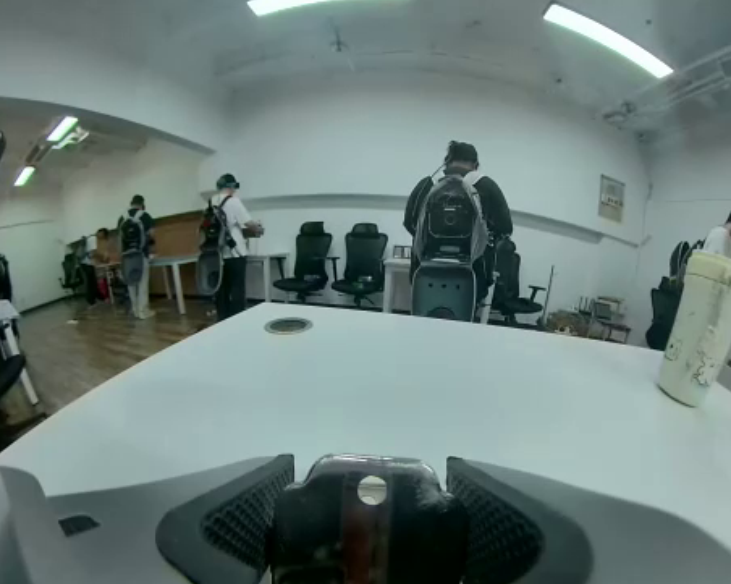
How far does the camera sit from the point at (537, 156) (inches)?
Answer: 90.2
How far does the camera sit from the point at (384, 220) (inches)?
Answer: 109.5
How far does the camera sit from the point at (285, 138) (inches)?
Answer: 104.1
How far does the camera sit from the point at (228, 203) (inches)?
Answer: 85.9
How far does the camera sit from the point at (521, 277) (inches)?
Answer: 103.6
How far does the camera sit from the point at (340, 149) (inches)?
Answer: 102.7
